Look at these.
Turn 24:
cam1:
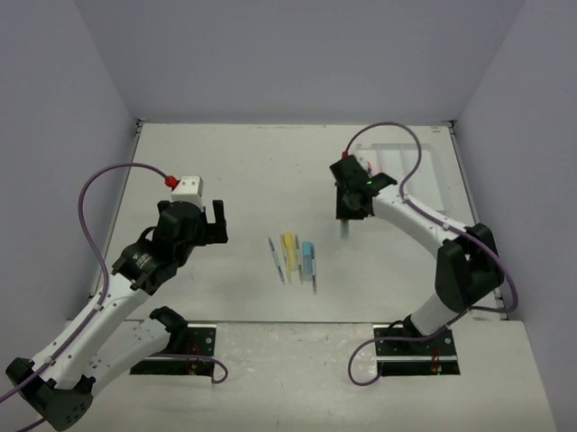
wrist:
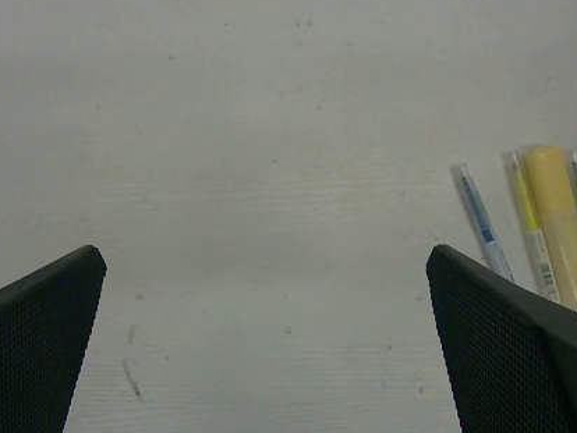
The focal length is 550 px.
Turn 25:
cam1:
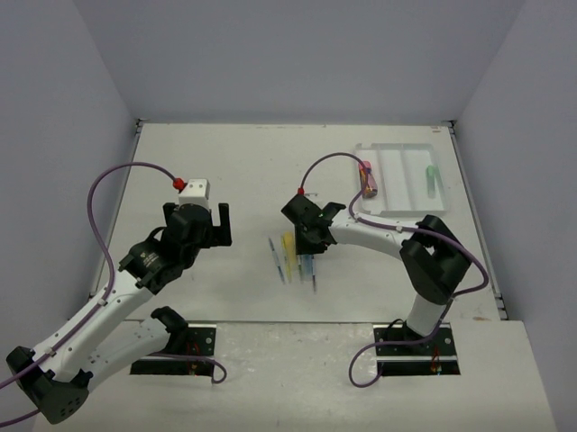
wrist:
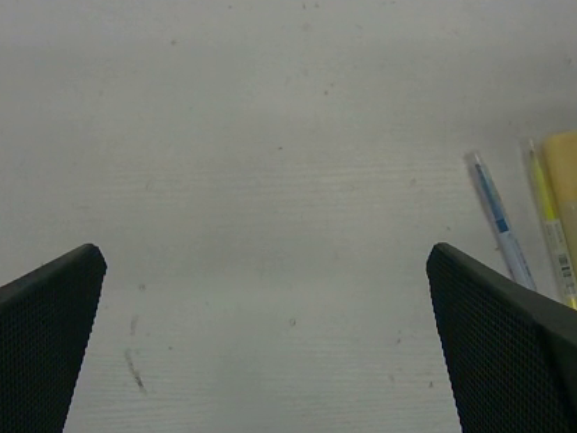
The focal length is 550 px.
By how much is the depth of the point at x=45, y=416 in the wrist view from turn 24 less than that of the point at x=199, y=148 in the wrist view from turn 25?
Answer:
21.6 cm.
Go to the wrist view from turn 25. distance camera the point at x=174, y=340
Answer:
32.5 cm.
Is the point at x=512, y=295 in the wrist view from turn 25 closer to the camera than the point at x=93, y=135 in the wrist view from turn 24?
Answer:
Yes.
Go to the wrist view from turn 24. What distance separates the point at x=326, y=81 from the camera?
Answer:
35.4 cm.
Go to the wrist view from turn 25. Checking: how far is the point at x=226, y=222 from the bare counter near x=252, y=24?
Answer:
12.7 cm.
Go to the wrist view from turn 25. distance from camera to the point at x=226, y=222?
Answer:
33.1 cm.
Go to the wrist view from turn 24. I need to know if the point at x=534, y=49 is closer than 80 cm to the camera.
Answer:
Yes.
